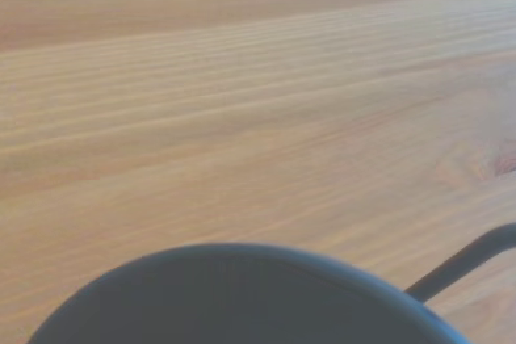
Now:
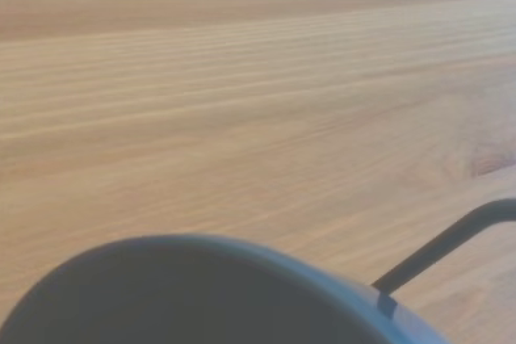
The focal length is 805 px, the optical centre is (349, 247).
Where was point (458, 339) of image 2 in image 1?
out of view
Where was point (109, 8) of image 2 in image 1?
[116, 11]
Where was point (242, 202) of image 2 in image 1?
[253, 211]
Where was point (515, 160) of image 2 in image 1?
out of view
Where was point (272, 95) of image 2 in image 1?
[285, 96]
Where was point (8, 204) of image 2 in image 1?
[11, 220]
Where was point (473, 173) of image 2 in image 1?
[497, 172]
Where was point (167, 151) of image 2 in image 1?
[176, 159]
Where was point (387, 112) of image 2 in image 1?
[407, 110]
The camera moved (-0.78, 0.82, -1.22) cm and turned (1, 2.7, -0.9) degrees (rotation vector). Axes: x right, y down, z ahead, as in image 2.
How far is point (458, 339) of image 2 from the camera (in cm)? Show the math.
In image 1: out of view, so can't triangulate
Estimated depth ~ 31.4 cm
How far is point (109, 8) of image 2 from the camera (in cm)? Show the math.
In image 1: (116, 11)
Lens distortion: small
With the camera's turn undone = (116, 11) rotated by (-1, -2.7, 0.9) degrees = (79, 19)
Disparity in x = 79 - 109 = -30 px
Pixels from centre = 79 - 349 = -270 px
Depth = (focal length * move right - pixels from centre * move ahead) / disparity = (805 * (-0.78) - (-270) * (-1.22)) / (-30) = (-627.9 - 329.4) / (-30) = -957.3 / (-30) = 31.9 cm
